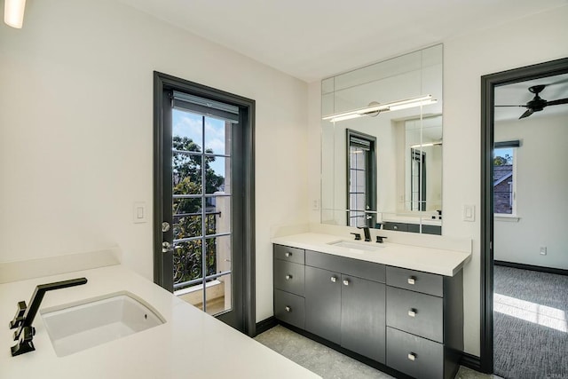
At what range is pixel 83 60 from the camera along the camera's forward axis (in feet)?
5.54

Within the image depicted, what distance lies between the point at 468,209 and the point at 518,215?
370cm

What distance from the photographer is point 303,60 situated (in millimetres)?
2668

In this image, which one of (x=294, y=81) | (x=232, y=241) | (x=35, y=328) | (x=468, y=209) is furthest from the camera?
(x=294, y=81)

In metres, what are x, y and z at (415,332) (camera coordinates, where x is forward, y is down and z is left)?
(1.91, 0.94, -0.87)

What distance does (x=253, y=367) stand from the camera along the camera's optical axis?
755 millimetres

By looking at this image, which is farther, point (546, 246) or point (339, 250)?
point (546, 246)

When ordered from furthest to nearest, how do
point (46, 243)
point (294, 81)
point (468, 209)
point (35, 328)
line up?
point (294, 81), point (468, 209), point (46, 243), point (35, 328)

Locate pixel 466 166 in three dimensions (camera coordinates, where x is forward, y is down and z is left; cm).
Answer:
(219, -17, -138)

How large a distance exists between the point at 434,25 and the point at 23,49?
99.8 inches

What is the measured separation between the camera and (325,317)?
241cm

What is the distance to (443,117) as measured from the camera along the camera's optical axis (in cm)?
231

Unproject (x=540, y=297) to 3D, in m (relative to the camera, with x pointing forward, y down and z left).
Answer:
(3.55, 1.33, -3.13)

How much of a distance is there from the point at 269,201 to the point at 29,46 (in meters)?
1.94

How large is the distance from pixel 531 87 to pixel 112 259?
4.51m

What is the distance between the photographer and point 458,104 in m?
2.24

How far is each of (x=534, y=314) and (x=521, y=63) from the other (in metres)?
2.65

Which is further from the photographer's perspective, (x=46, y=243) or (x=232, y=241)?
(x=232, y=241)

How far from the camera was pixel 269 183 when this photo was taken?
2789 millimetres

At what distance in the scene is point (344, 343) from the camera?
7.46 ft

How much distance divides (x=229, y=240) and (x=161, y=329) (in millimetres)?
1639

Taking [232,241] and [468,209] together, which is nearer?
[468,209]

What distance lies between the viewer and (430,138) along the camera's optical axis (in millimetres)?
2377
